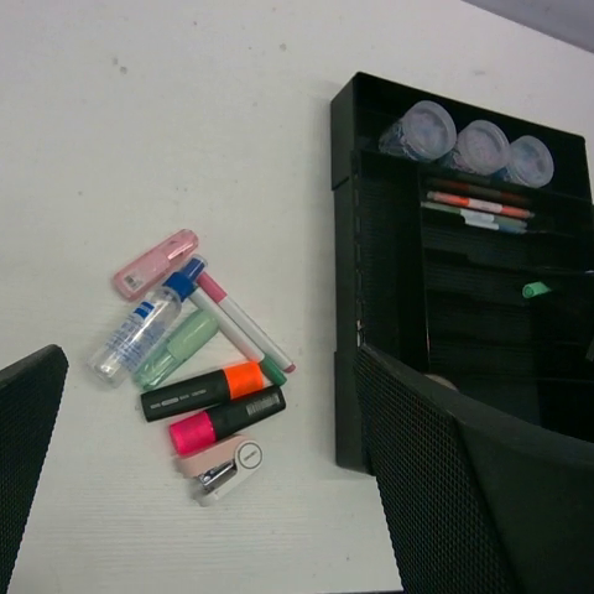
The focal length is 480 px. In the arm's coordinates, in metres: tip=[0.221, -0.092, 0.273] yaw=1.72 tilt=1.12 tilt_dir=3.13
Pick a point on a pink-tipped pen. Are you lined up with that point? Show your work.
Pink-tipped pen: at (243, 324)
Where the gripper would land if lowered straight down: (116, 408)
Gap right in the picture ≈ 0.107 m
Gap up in the picture ≈ 0.074 m
Picture right, in the arm's axes = (cos(yaw), sin(yaw)) = (cos(1.72), sin(1.72)) = (-0.149, 0.989)
Picture up, in the arm's axes = (-sin(yaw), cos(yaw)) = (-0.989, -0.149)
Move = gap right × picture right + gap up × picture up = 0.107 × (-0.149, 0.989) + 0.074 × (-0.989, -0.149) = (-0.089, 0.095) m
New position = tip + move = (0.221, -0.092) + (-0.089, 0.095) = (0.132, 0.003) m
Length of the move = √((-0.089)² + 0.095²) = 0.130 m
Lined up (within 0.02 m)? 0.130 ≥ 0.02, so no
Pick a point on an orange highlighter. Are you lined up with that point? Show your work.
Orange highlighter: at (204, 389)
Where the gripper would land if lowered straight down: (116, 408)
Gap right in the picture ≈ 0.071 m
Gap up in the picture ≈ 0.016 m
Picture right, in the arm's axes = (cos(yaw), sin(yaw)) = (cos(1.72), sin(1.72)) = (-0.149, 0.989)
Picture up, in the arm's axes = (-sin(yaw), cos(yaw)) = (-0.989, -0.149)
Move = gap right × picture right + gap up × picture up = 0.071 × (-0.149, 0.989) + 0.016 × (-0.989, -0.149) = (-0.026, 0.068) m
New position = tip + move = (0.221, -0.092) + (-0.026, 0.068) = (0.195, -0.024) m
Length of the move = √((-0.026)² + 0.068²) = 0.073 m
Lined up (within 0.02 m)? 0.073 ≥ 0.02, so no
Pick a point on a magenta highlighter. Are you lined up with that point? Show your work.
Magenta highlighter: at (224, 421)
Where the gripper would land if lowered straight down: (116, 408)
Gap right in the picture ≈ 0.088 m
Gap up in the picture ≈ -0.010 m
Picture right, in the arm's axes = (cos(yaw), sin(yaw)) = (cos(1.72), sin(1.72)) = (-0.149, 0.989)
Picture up, in the arm's axes = (-sin(yaw), cos(yaw)) = (-0.989, -0.149)
Move = gap right × picture right + gap up × picture up = 0.088 × (-0.149, 0.989) + (-0.010) × (-0.989, -0.149) = (-0.003, 0.089) m
New position = tip + move = (0.221, -0.092) + (-0.003, 0.089) = (0.218, -0.003) m
Length of the move = √((-0.003)² + 0.089²) = 0.089 m
Lined up (within 0.02 m)? 0.089 ≥ 0.02, so no
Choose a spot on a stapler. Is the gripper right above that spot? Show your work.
Stapler: at (224, 468)
Where the gripper would land if lowered straight down: (116, 408)
Gap right in the picture ≈ 0.087 m
Gap up in the picture ≈ -0.047 m
Picture right, in the arm's axes = (cos(yaw), sin(yaw)) = (cos(1.72), sin(1.72)) = (-0.149, 0.989)
Picture up, in the arm's axes = (-sin(yaw), cos(yaw)) = (-0.989, -0.149)
Move = gap right × picture right + gap up × picture up = 0.087 × (-0.149, 0.989) + (-0.047) × (-0.989, -0.149) = (0.034, 0.093) m
New position = tip + move = (0.221, -0.092) + (0.034, 0.093) = (0.255, 0.001) m
Length of the move = √(0.034² + 0.093²) = 0.099 m
Lined up (within 0.02 m)? 0.099 ≥ 0.02, so no
